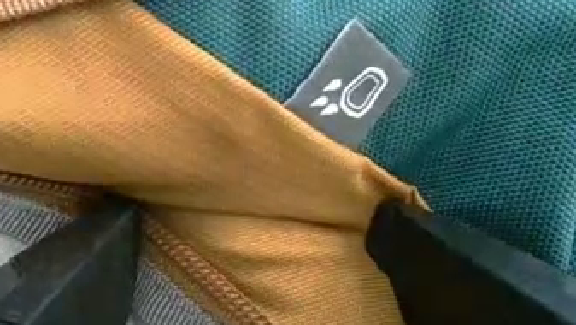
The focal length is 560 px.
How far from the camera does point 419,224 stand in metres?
0.091

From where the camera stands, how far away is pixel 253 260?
0.098 meters

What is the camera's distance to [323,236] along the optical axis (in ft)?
0.338

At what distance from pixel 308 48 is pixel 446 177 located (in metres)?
0.033

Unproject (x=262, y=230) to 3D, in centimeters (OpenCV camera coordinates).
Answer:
(-0.5, 1.2, 10.1)

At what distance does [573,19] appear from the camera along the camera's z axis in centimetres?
9.1

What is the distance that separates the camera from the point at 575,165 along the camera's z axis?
0.090m

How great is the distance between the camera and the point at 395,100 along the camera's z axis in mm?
97

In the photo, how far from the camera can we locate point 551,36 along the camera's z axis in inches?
3.62

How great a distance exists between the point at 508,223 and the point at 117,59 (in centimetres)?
6.8

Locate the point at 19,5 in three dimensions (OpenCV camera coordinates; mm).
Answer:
(-43, -25, 82)

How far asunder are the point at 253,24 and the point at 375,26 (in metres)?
0.020

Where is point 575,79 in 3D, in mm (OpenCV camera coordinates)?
(43, -13, 91)

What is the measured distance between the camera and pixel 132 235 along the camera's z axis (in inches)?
3.81

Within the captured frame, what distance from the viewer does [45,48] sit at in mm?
85

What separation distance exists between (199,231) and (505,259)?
0.049m

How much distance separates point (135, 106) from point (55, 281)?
0.032 meters

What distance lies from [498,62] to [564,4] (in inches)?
0.49
